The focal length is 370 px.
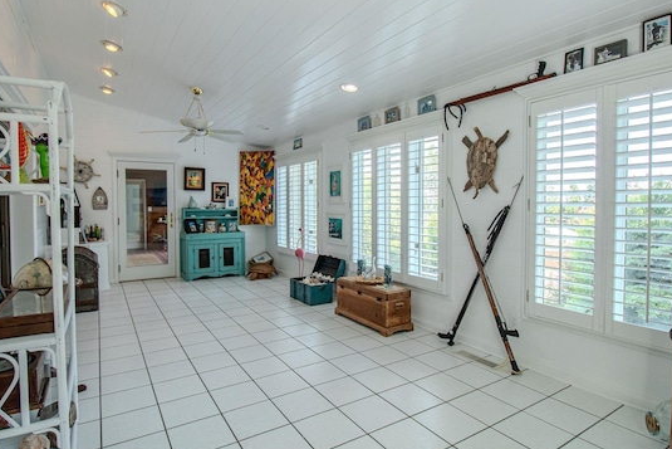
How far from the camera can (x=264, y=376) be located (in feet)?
9.91

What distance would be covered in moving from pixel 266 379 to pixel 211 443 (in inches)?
31.8

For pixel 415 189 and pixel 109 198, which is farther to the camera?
pixel 109 198

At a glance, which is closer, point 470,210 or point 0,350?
point 0,350

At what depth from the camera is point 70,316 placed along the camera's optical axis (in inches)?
74.7

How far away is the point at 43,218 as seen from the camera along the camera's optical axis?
462 cm

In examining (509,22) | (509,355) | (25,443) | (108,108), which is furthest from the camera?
(108,108)

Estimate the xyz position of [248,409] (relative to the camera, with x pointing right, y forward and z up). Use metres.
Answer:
(-0.60, 2.55, -1.25)

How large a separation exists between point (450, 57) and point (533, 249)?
1.72 metres

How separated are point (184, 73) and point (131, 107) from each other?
9.04 feet

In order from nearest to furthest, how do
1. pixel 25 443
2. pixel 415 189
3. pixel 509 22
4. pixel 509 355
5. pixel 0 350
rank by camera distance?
pixel 0 350, pixel 25 443, pixel 509 22, pixel 509 355, pixel 415 189

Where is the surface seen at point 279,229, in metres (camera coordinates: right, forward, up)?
(-1.12, 7.26, -0.09)

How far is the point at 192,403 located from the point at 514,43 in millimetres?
3514

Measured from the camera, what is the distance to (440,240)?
389 cm

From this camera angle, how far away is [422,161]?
4.03 m

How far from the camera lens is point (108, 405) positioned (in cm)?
258

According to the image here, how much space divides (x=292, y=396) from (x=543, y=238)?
2292 mm

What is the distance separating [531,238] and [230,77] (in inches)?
132

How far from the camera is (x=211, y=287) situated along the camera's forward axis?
6219 mm

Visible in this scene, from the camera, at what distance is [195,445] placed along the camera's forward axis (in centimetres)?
217

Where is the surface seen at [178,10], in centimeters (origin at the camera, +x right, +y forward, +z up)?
(-122, 281, 166)

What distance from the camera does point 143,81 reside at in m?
4.66

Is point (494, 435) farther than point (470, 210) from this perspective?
No
